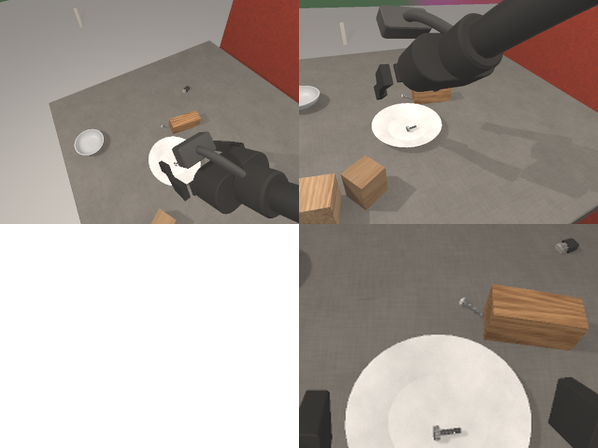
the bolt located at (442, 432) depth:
228 millimeters
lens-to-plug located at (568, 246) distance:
380 millimeters
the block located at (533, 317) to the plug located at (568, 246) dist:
180 millimeters
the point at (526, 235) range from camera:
396 millimeters
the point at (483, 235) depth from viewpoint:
383 millimeters
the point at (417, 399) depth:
248 millimeters
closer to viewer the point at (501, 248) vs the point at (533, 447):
the point at (533, 447)
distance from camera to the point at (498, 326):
273 millimeters
